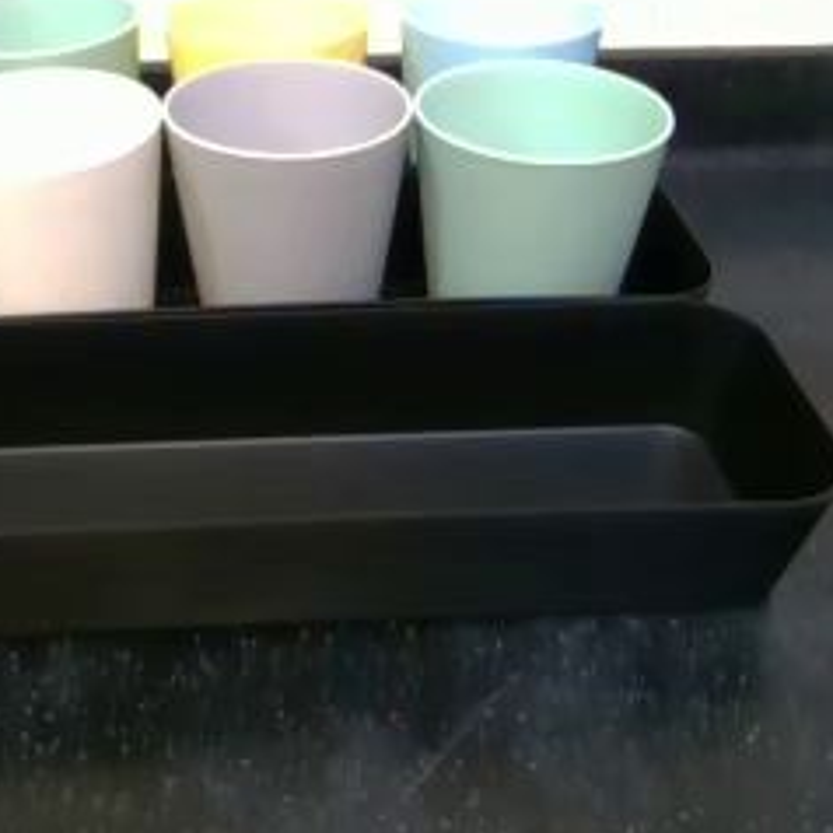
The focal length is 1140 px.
Prompt: Which way would a fan aimed from the yellow cup seen at (292, 19) at the white cup seen at (57, 124) push the air, right or left as seen by the camera?
Response: left

Prompt: To bring the grey cup seen at (285, 127) into the middle of the view after focusing on the white cup seen at (57, 124), should I tell the operator to pan right or left?
Response: right

Prompt: If the grey cup seen at (285, 127) were pushed directly toward the centre of the photo, which way would it move in the image, right or left?
Response: right

